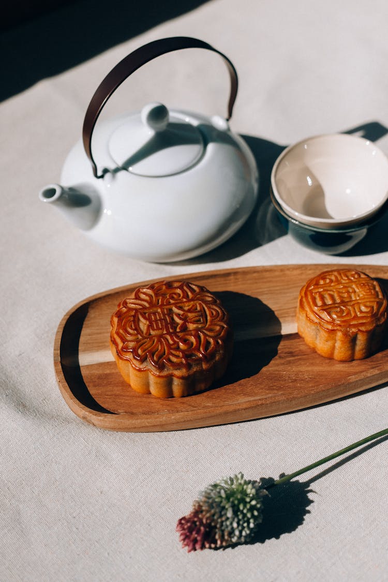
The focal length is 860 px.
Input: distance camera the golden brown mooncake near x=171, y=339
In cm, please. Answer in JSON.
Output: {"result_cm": 58.1}
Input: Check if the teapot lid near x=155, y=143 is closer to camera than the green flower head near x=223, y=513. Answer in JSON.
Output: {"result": false}
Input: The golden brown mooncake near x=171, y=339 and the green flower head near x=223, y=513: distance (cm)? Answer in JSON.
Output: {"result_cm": 12.3}
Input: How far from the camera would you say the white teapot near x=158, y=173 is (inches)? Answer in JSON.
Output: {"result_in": 24.9}
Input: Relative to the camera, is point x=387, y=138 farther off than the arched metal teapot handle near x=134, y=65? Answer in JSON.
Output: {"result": true}
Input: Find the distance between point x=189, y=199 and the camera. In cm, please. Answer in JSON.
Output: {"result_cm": 63.3}
